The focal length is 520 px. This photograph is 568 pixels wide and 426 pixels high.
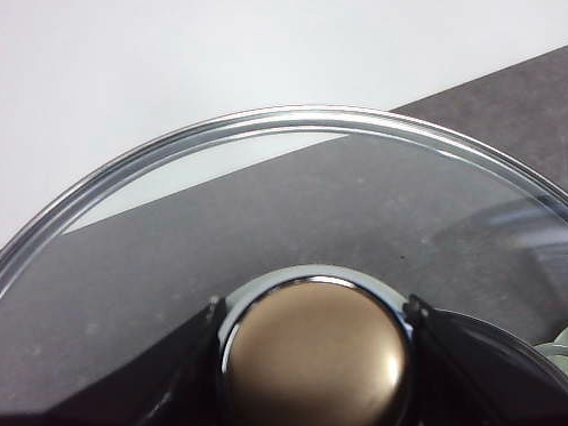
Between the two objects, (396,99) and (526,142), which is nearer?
(526,142)

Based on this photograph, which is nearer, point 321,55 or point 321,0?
point 321,0

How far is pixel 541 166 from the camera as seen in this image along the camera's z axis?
715mm

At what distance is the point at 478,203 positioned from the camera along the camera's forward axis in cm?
70.1

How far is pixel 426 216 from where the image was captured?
27.69 inches

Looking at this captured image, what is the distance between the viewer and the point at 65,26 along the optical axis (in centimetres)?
61.8

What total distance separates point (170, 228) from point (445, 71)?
518mm

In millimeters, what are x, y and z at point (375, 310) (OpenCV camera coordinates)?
(19, 21, 109)

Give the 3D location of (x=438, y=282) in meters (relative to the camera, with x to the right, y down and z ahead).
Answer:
(0.188, 0.085, 0.622)

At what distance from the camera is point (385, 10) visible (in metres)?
0.759

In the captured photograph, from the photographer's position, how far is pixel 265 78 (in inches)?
29.51

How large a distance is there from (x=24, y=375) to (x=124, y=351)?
0.118 m

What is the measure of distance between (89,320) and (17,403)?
0.119 metres

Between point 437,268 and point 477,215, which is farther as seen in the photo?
point 477,215

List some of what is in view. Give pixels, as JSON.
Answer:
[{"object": "glass lid", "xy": [319, 198]}]

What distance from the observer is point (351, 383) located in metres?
0.101

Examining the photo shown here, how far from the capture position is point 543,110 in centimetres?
81.1

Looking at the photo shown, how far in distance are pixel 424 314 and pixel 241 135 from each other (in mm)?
119
